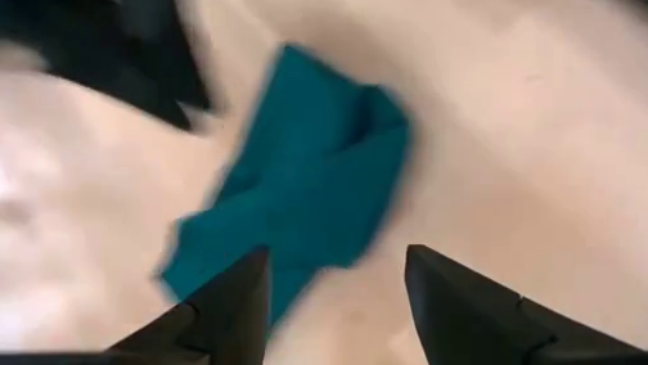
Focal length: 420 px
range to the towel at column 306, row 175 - 30.0 cm
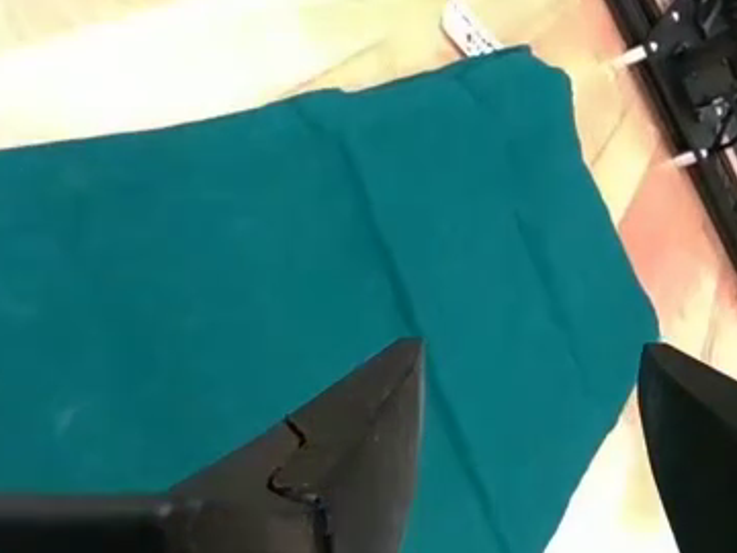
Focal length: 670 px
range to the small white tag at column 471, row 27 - 38.1 cm
